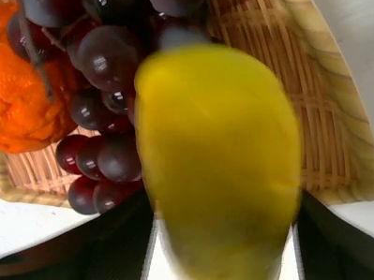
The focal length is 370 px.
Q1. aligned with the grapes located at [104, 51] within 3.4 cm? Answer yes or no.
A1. No

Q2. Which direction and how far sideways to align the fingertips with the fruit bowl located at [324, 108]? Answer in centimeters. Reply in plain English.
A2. The left/right gap between the gripper fingers and the fruit bowl located at [324, 108] measures 4 cm right.

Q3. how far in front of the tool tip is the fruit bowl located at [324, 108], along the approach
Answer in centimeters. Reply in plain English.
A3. Counting only the direction the gripper points, the fruit bowl located at [324, 108] is ahead of the jaw tips by 3 cm.

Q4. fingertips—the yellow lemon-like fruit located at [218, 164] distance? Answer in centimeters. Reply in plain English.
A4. From the fingertips, the distance to the yellow lemon-like fruit located at [218, 164] comes to 4 cm.

